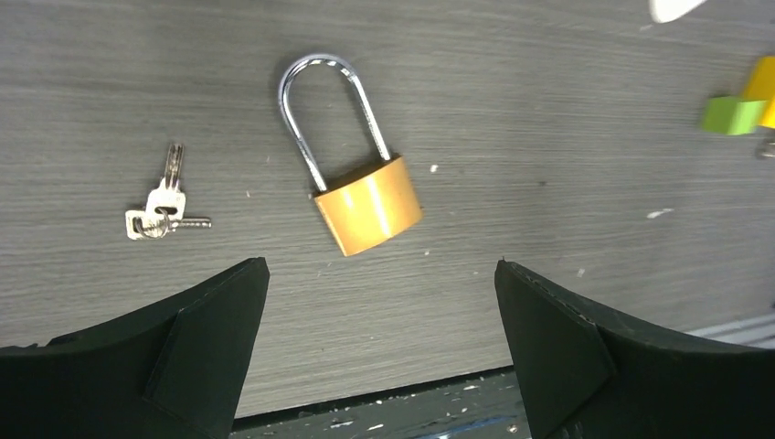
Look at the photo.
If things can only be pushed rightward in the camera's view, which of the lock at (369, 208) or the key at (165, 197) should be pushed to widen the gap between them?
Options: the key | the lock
the lock
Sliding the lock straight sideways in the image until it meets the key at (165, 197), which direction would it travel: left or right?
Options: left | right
left
